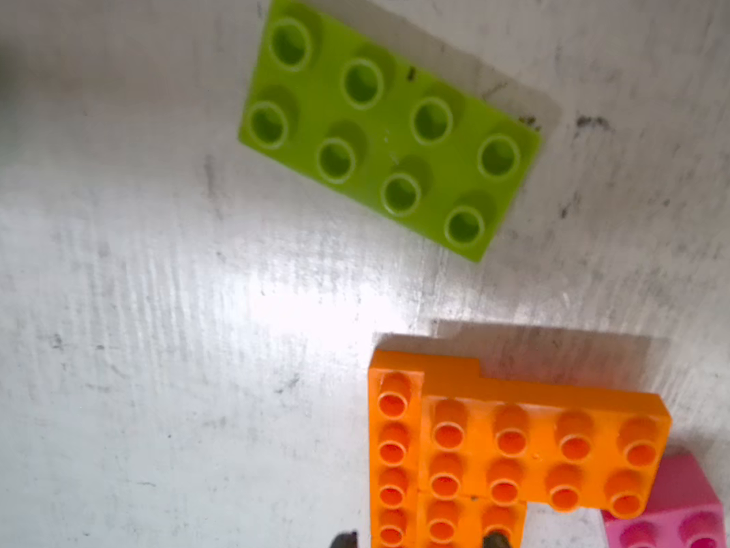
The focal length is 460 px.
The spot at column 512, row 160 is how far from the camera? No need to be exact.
Approx. 4 in

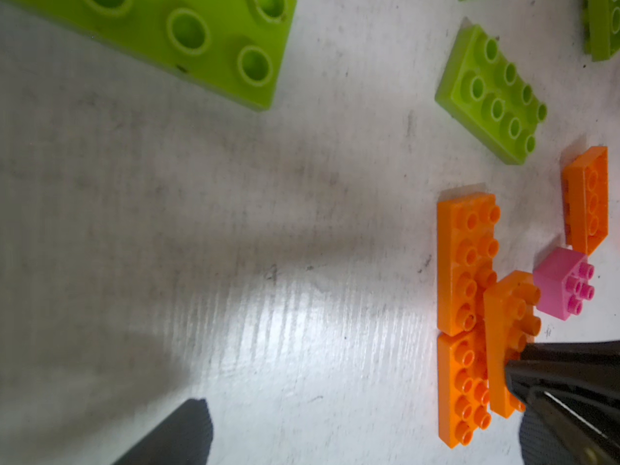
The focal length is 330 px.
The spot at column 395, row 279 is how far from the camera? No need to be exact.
Approx. 6 in

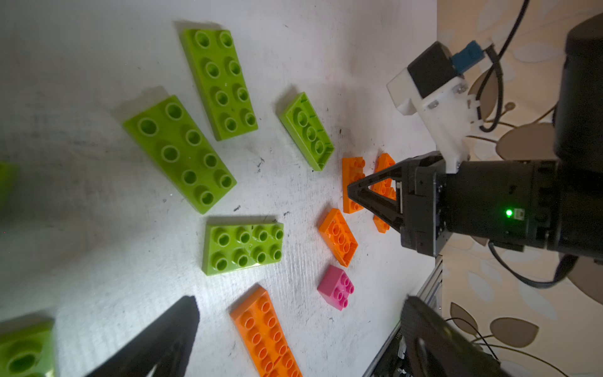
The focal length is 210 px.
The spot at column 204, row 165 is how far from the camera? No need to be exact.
Approx. 5 in

